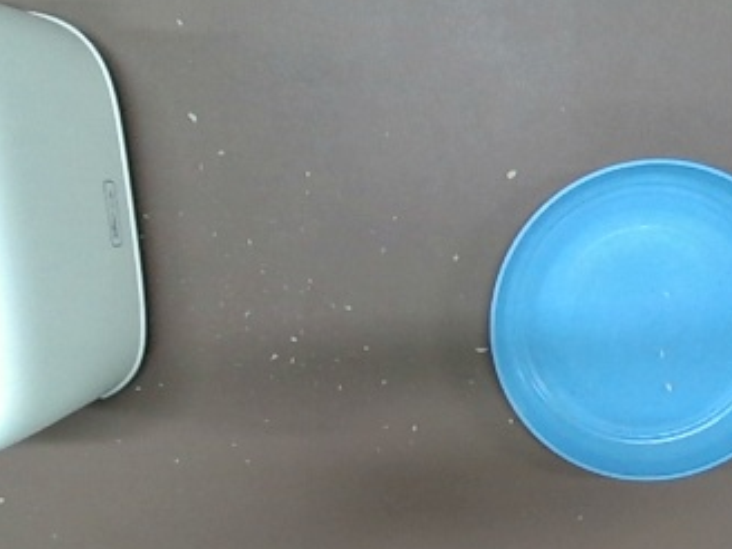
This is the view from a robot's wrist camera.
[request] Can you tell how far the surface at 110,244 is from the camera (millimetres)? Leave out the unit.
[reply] 518
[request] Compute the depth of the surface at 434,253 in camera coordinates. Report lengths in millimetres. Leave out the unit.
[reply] 543
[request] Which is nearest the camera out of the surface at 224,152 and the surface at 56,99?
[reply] surface at 56,99
